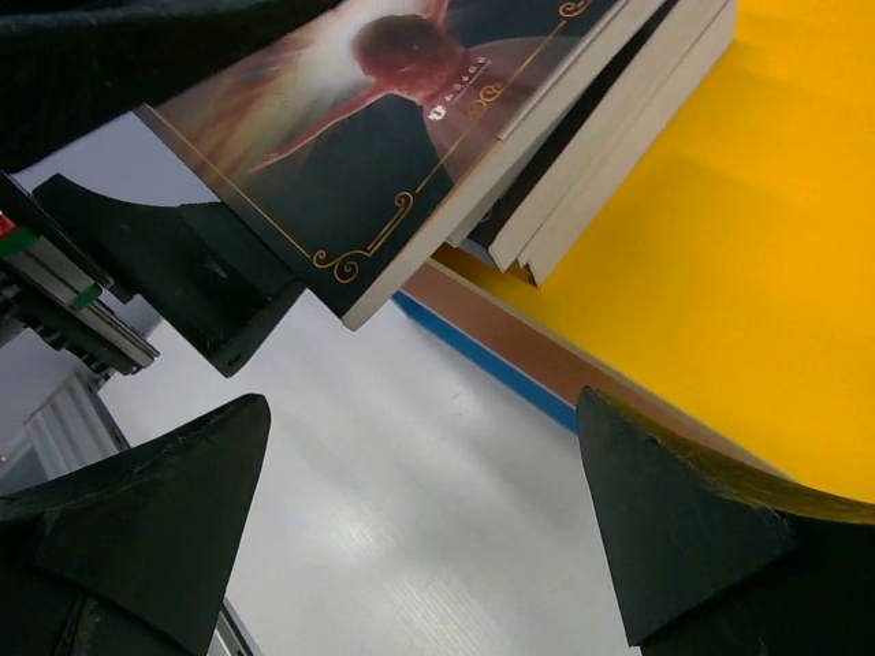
The distance from the fingertips to the top book at (375, 129) is 8.8 centimetres.
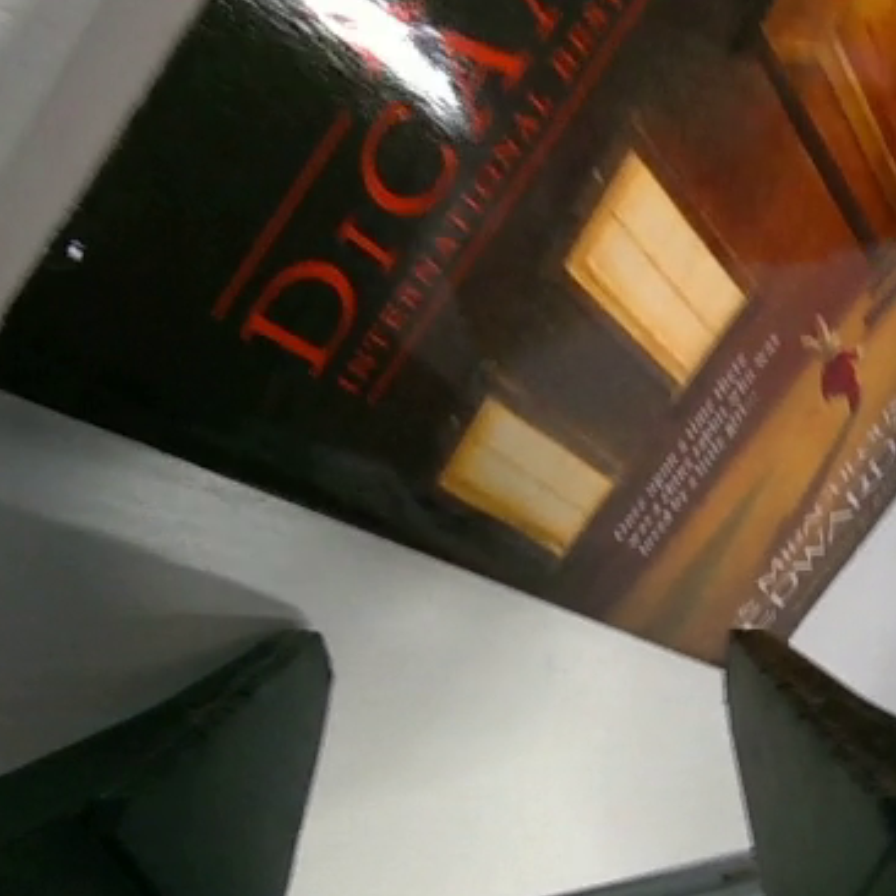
The distance from the fingertips to the book at (583, 268) is 5.8 centimetres.
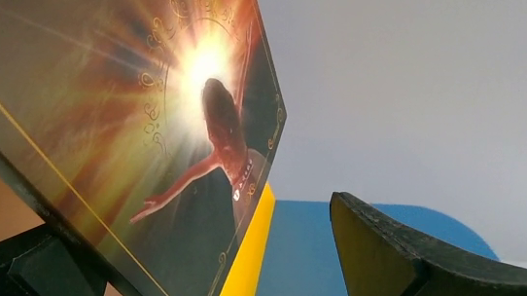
The distance from the fingertips to the book at (100, 66) is 7.1 centimetres.
